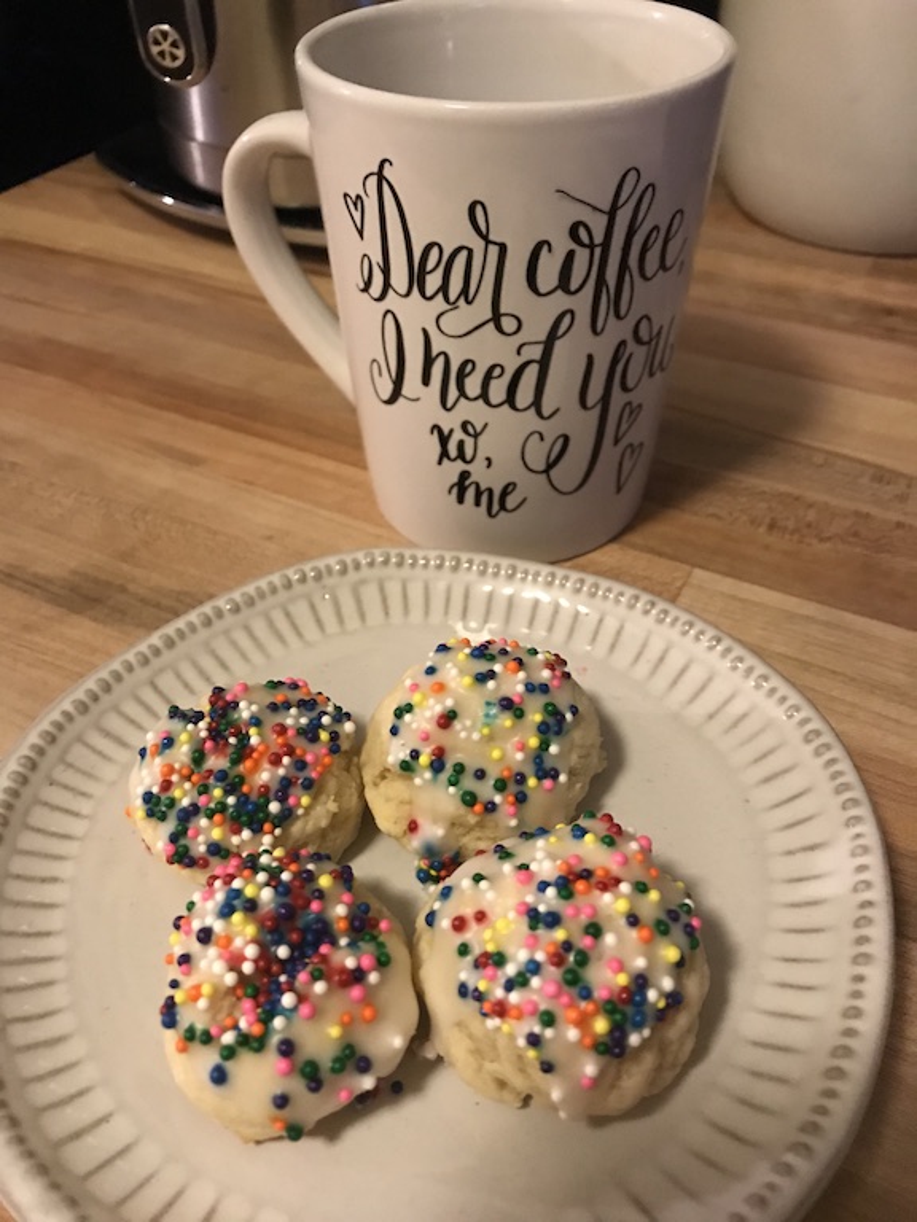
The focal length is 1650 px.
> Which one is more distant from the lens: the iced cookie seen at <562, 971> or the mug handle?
the mug handle
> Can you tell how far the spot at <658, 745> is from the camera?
339 mm
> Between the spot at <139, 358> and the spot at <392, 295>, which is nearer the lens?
the spot at <392, 295>
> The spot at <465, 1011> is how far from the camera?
294 mm
